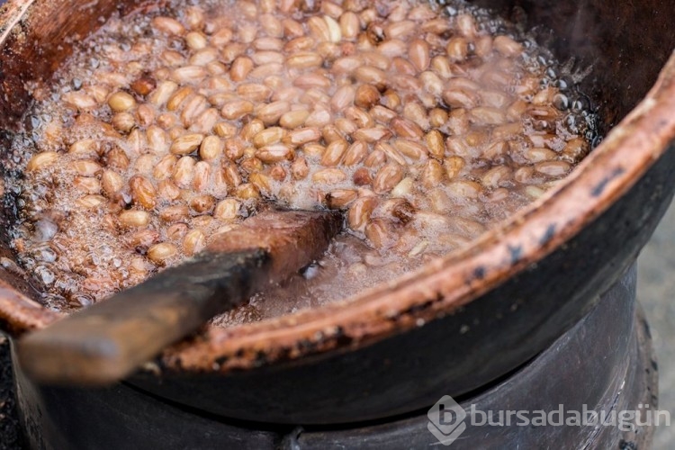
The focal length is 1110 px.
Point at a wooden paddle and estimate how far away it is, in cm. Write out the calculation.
Location: (175, 300)
Endpoints: (29, 375), (339, 216)
Apparent size = √((339 − 29)² + (375 − 216)²) = 348 px
Actual size ≈ 16.0 cm
Depth = focal length × actual size ÷ apparent size = 1110 × 16.0 ÷ 348 = 51.0 cm
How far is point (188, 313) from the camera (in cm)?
50.4
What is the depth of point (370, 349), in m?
0.523
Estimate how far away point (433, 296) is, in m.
0.508
